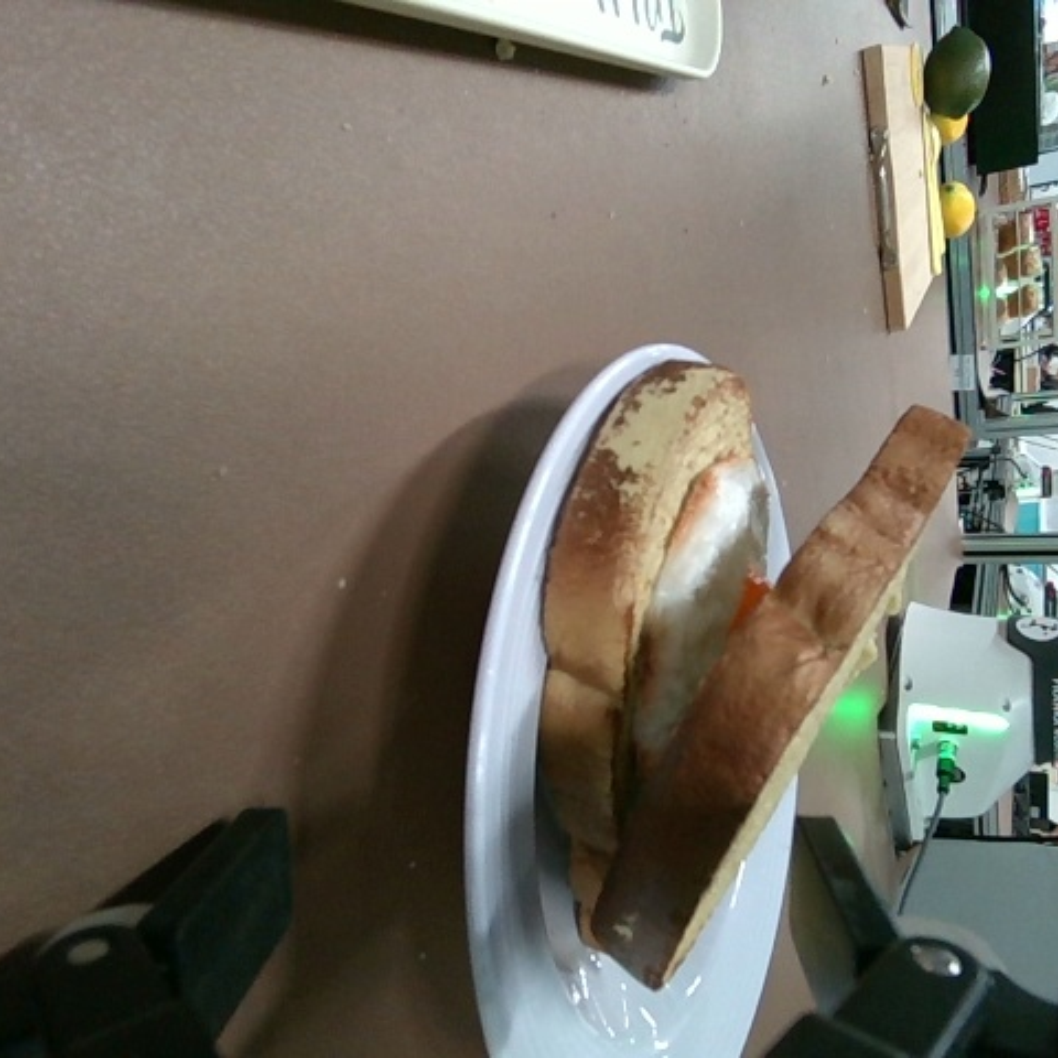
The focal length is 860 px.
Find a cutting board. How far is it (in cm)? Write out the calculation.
Location: (904, 144)
Edges: (895, 47), (918, 308)
Size in the image = √((918 - 895)² + (308 - 47)²) = 262 px
Actual size ≈ 24.0 cm
Depth = focal length × actual size / size in the image = 860 × 24.0 / 262 = 78.8 cm
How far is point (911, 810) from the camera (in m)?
0.740
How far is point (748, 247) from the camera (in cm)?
40.5
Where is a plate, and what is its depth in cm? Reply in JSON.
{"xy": [552, 997], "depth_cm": 18.4}
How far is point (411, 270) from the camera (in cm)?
18.7
